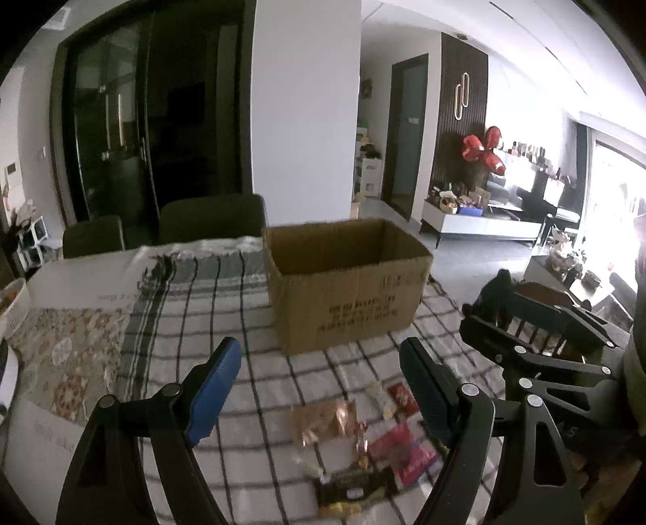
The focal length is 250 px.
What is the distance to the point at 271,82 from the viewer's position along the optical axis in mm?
999

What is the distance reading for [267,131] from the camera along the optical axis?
3.793 feet

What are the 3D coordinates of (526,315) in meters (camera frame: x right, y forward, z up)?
(0.163, 0.144, -0.032)

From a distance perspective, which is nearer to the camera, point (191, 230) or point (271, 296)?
point (271, 296)

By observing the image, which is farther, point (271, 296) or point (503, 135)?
point (503, 135)

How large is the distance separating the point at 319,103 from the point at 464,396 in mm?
1432

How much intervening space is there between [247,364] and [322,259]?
223 mm

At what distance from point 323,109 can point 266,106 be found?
311 millimetres

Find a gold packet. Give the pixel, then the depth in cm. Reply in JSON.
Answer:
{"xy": [323, 416], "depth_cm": 25.3}

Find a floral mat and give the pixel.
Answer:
(69, 351)

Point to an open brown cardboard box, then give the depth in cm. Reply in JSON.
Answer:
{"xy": [347, 283], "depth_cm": 30.8}

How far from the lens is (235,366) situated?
10.6 centimetres

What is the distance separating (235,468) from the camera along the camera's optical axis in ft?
0.70

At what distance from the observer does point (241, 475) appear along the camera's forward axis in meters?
0.21

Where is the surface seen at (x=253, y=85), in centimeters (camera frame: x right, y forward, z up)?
(-34.8, 99.1, 99.0)

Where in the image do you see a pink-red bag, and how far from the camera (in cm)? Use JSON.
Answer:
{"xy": [404, 448], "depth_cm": 22.4}

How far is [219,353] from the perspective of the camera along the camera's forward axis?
9.8cm

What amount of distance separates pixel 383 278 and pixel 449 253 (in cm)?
225.1

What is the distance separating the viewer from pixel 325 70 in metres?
1.01

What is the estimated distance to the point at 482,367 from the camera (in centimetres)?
33.4

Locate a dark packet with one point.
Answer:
(351,493)

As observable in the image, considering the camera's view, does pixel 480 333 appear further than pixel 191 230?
No
